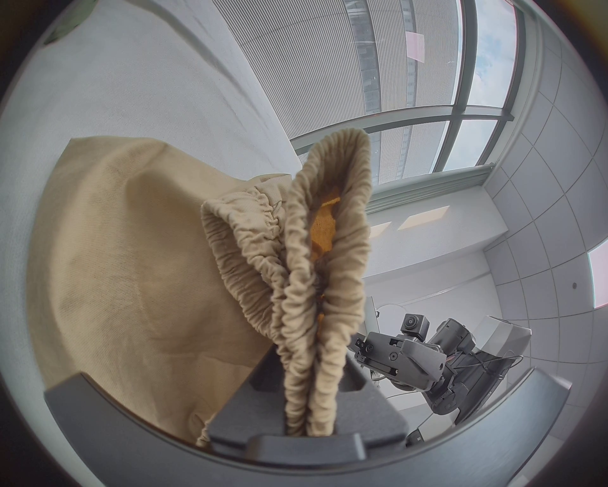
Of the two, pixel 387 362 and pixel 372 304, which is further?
pixel 372 304

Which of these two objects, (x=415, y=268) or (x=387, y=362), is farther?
(x=415, y=268)

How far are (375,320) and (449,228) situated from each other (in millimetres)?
1550

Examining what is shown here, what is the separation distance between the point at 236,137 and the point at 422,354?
463 millimetres

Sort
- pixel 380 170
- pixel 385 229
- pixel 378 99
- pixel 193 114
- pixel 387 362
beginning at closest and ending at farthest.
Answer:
1. pixel 387 362
2. pixel 193 114
3. pixel 378 99
4. pixel 380 170
5. pixel 385 229

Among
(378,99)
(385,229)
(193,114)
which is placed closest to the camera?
(193,114)

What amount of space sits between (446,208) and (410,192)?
642 mm

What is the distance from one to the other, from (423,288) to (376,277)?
3.303 feet

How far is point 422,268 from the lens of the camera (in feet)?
6.678

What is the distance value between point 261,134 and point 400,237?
1903 millimetres

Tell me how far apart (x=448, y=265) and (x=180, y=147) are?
318.4 cm

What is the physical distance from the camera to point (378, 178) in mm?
1647

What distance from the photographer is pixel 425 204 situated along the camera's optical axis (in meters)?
1.835

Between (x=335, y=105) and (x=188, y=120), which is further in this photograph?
(x=335, y=105)

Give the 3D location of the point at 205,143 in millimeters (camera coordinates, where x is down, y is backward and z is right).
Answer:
(-160, -214, -158)

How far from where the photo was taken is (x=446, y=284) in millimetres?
2032

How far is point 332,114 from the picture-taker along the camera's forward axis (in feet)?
3.438

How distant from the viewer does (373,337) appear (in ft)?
0.645

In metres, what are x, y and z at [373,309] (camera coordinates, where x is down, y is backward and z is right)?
(0.905, -2.042, 0.945)

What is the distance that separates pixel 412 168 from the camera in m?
1.551

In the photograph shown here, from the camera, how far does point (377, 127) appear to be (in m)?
1.050

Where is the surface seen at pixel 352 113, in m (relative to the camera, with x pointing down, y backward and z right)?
(-1.013, -1.043, 0.378)

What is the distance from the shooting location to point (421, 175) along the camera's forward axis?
157.6cm
